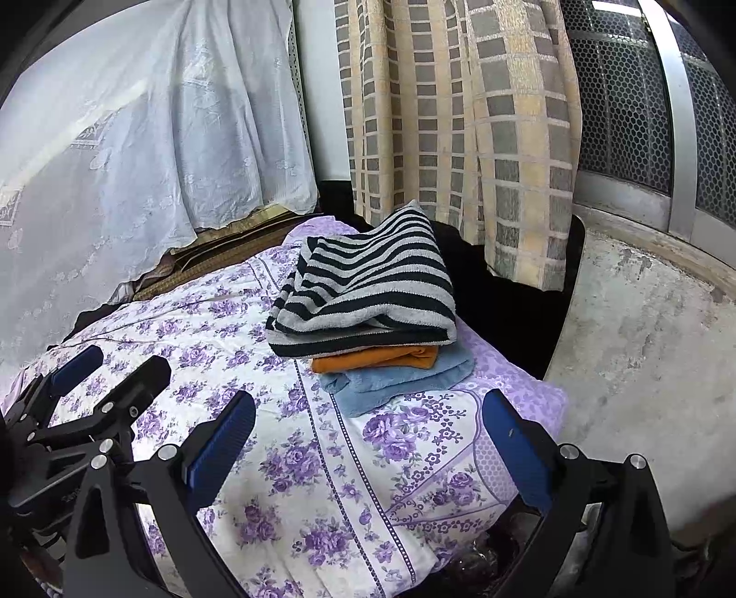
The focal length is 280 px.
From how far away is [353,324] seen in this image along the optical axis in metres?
0.268

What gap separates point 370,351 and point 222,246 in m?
0.751

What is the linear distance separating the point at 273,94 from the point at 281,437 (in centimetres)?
101.3

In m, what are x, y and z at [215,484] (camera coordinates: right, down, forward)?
(-0.052, 0.057, 0.072)

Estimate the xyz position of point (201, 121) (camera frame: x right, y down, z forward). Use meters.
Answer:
(-0.516, -0.585, 0.599)

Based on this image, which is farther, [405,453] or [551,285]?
[551,285]

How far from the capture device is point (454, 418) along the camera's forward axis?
298 mm

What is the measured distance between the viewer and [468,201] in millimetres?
455

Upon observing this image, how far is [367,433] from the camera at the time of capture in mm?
304

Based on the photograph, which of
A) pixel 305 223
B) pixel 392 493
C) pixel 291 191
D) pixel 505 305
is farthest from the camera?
pixel 291 191

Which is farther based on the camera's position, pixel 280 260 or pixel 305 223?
pixel 305 223

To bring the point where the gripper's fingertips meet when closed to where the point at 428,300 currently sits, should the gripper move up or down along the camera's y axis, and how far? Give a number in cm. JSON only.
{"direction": "up", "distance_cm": 5.0}

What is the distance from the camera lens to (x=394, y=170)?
0.561m

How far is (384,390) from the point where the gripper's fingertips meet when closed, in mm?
209

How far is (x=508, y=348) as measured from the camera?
0.622 metres

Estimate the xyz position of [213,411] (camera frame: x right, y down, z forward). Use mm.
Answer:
(-225, 139, 345)

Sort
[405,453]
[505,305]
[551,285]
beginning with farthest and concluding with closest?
[505,305]
[551,285]
[405,453]

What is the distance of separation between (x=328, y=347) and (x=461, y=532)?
0.781 feet

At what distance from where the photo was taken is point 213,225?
75.3 cm

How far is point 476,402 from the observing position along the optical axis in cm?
31.0

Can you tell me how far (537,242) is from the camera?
305 millimetres

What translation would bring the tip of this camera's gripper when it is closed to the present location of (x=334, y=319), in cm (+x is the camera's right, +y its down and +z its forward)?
(-3.6, -3.2, 13.9)

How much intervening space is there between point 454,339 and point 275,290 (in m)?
0.464

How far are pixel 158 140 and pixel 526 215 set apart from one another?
0.940 metres

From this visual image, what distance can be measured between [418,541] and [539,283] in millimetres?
328

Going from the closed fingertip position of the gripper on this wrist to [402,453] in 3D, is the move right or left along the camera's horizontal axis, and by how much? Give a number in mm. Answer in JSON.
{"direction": "right", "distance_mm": 32}

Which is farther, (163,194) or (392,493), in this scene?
(163,194)
